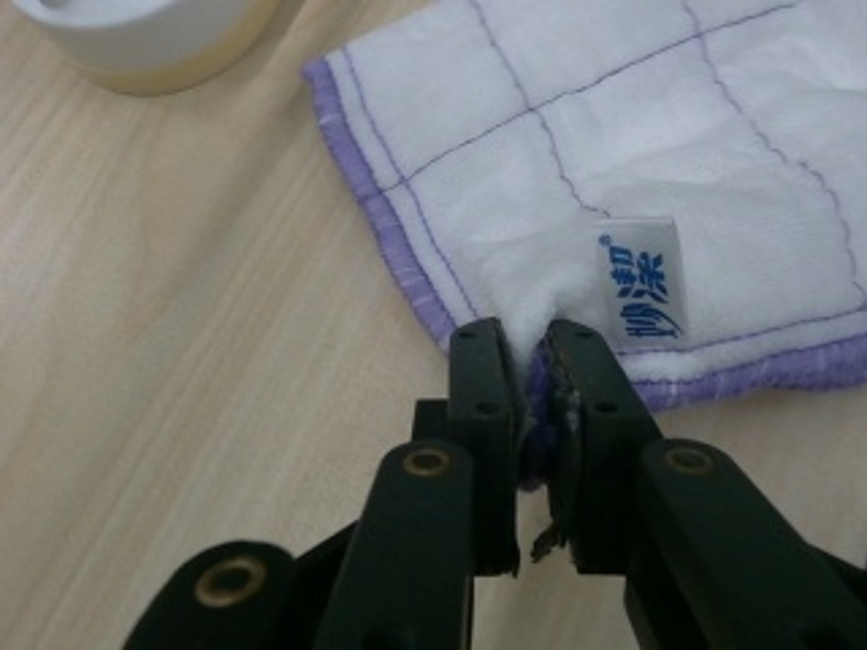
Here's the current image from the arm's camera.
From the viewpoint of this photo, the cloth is 12 centimetres away.
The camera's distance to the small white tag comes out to 10 centimetres.
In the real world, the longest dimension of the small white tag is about 2 centimetres.
